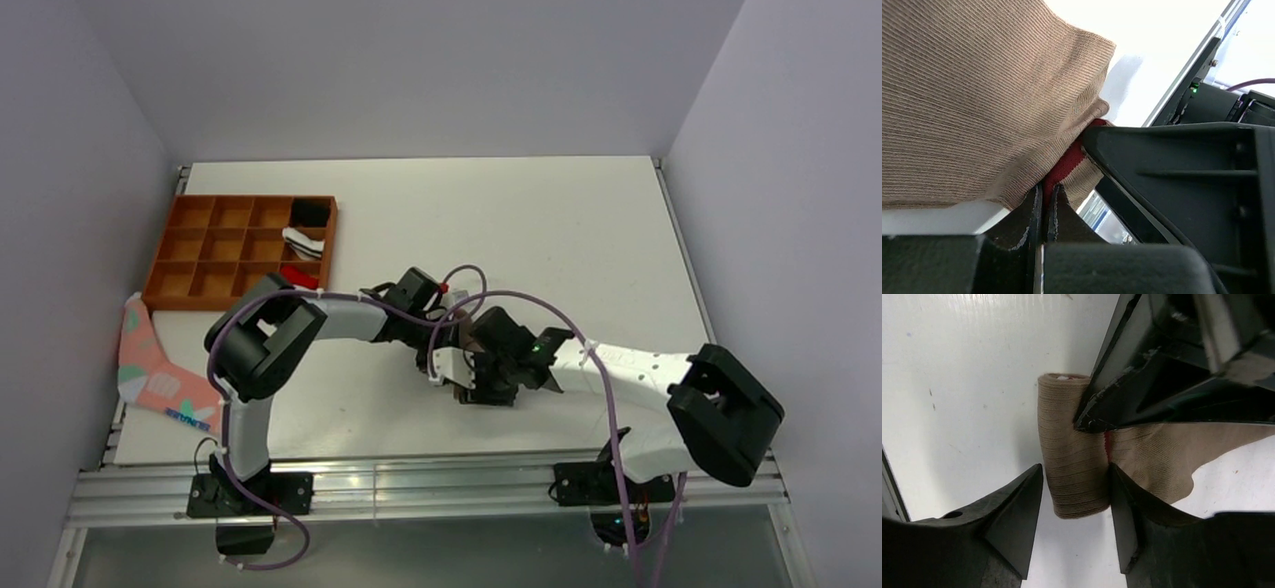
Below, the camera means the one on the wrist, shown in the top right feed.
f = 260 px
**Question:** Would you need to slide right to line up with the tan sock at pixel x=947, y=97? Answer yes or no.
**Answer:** no

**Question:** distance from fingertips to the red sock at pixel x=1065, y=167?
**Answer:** 17 millimeters

